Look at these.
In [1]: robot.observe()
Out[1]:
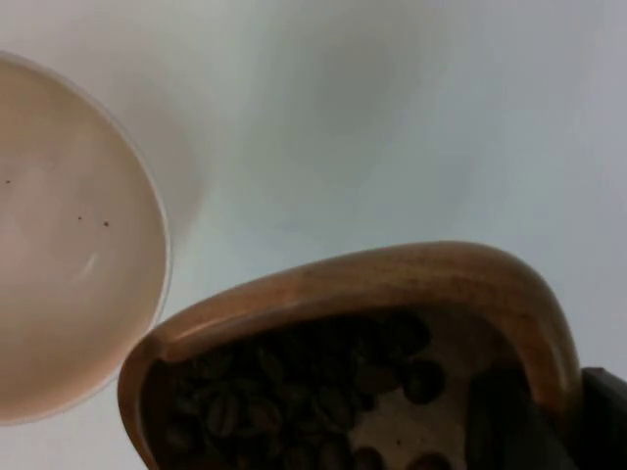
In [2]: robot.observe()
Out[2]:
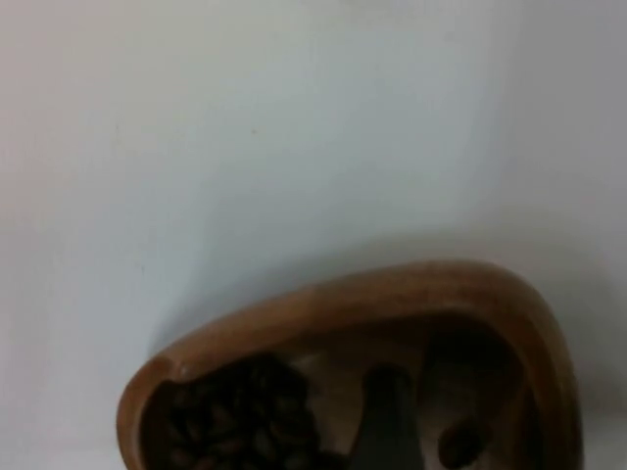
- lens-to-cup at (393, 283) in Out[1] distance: 11.4 centimetres
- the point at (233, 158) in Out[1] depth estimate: 34.7 centimetres
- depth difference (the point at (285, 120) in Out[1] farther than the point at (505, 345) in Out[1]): 23.1 centimetres
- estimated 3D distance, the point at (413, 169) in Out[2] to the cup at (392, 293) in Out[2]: 3.1 centimetres
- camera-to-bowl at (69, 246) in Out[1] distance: 34.5 centimetres
